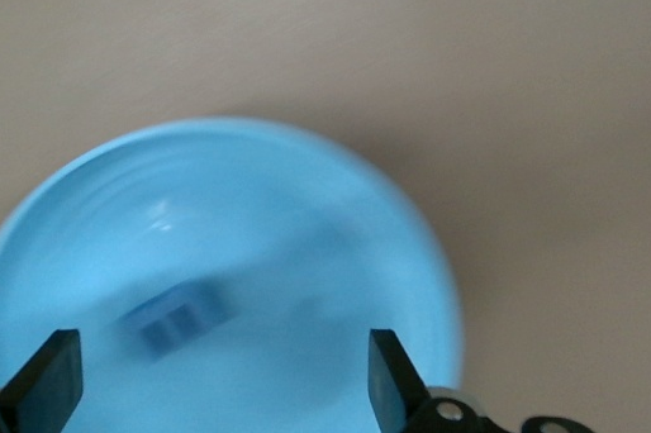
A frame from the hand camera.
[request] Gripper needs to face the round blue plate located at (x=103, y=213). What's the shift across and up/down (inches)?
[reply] The offset is 2.1 inches to the left and 1.3 inches up.
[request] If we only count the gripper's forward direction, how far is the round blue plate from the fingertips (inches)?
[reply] About 1.7 inches along the axis.
